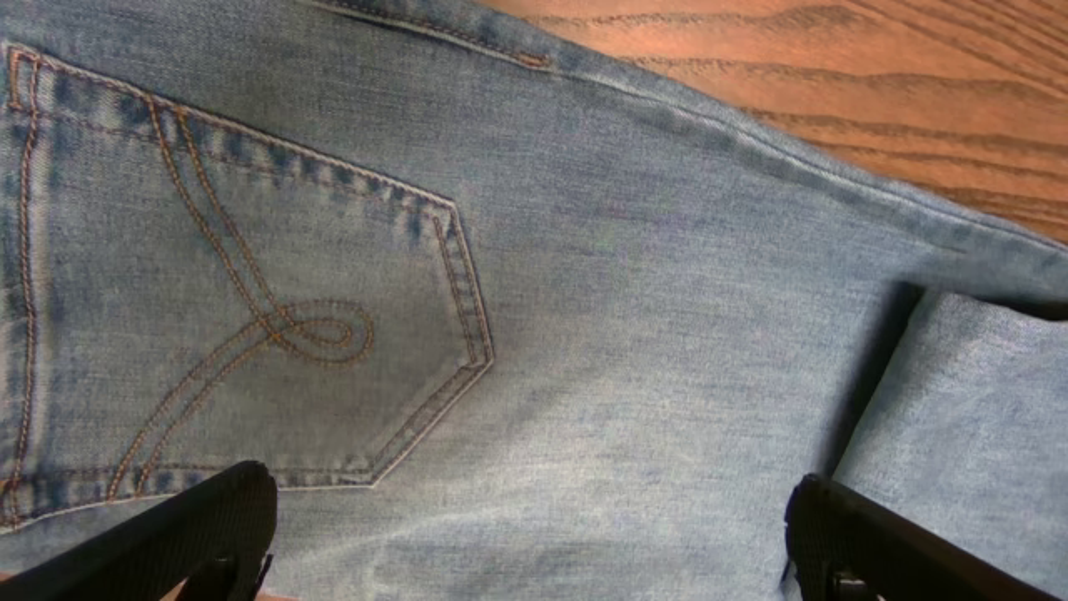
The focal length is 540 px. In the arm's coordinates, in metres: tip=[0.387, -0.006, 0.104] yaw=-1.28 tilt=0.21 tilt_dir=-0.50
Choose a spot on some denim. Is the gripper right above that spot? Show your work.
Denim: at (421, 264)
Spot straight below the gripper: (488, 302)
Offset right in the image ≈ -0.023 m
Offset up in the image ≈ 0.015 m
Image right, in the arm's axes = (cos(yaw), sin(yaw)) = (cos(-1.28), sin(-1.28)) = (0.287, -0.958)
Image up, in the arm's axes = (-sin(yaw), cos(yaw)) = (0.958, 0.287)
Move = offset right × image right + offset up × image up = -0.023 × (0.287, -0.958) + 0.015 × (0.958, 0.287) = (0.008, 0.026) m
Target = tip + move = (0.387, -0.006) + (0.008, 0.026) = (0.395, 0.020) m
Distance to move = √(0.008² + 0.026²) = 0.027 m
Lined up (within 0.02 m)? 0.027 ≥ 0.02, so no
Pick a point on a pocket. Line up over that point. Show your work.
Pocket: at (246, 316)
Spot straight below the gripper: (488, 302)
Offset right in the image ≈ -0.085 m
Offset up in the image ≈ -0.002 m
Image right, in the arm's axes = (cos(yaw), sin(yaw)) = (cos(-1.28), sin(-1.28)) = (0.287, -0.958)
Image up, in the arm's axes = (-sin(yaw), cos(yaw)) = (0.958, 0.287)
Move = offset right × image right + offset up × image up = -0.085 × (0.287, -0.958) + (-0.002) × (0.958, 0.287) = (-0.026, 0.081) m
Target = tip + move = (0.387, -0.006) + (-0.026, 0.081) = (0.361, 0.075) m
Distance to move = √((-0.026)² + 0.081²) = 0.085 m
Lined up already (within 0.02 m)? 0.085 ≥ 0.02, so no
